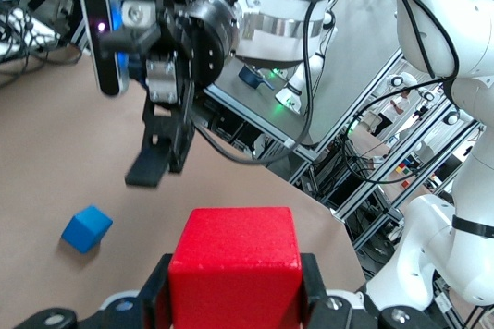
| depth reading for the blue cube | 536 mm |
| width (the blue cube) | 52 mm |
